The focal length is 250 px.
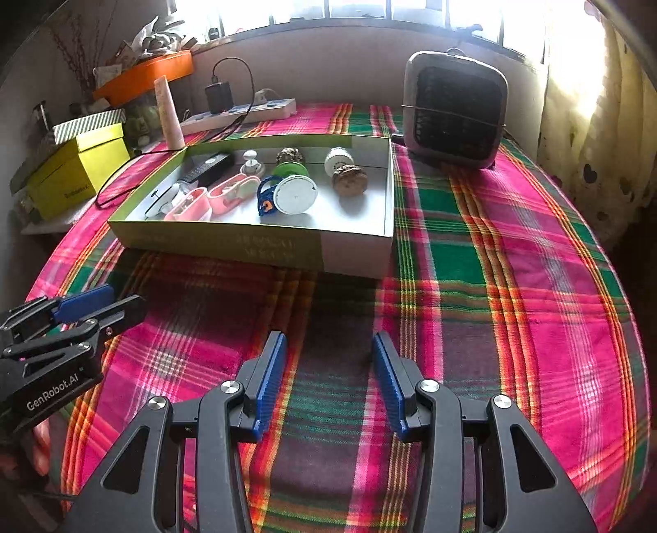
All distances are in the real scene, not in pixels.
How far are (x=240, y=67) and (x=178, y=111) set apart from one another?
0.20m

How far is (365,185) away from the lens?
0.645 ft

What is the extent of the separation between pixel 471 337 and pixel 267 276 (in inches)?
5.08

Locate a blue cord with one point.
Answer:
(263, 196)

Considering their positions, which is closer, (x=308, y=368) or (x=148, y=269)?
(x=308, y=368)

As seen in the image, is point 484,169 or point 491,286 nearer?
point 491,286

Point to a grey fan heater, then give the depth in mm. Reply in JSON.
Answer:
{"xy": [456, 110], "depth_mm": 195}

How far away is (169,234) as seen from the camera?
0.514 ft

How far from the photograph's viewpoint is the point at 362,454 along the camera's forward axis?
0.302 feet

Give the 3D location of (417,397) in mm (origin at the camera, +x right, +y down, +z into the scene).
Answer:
(31, 41, 74)

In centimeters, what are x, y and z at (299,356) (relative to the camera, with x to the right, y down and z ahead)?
(-1.4, 4.2, 12.5)

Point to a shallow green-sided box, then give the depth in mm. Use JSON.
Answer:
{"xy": [263, 245], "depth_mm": 147}

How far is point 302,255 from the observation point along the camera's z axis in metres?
0.15

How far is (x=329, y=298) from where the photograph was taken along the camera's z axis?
0.15 meters

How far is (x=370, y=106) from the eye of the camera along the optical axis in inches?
17.07

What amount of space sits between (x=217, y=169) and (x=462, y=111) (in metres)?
0.27

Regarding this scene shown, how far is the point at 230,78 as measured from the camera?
1.549ft

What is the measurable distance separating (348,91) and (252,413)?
63.1cm

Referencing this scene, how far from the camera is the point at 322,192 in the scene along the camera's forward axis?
0.21 meters

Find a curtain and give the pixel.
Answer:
(595, 122)

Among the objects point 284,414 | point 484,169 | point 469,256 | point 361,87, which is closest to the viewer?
point 284,414
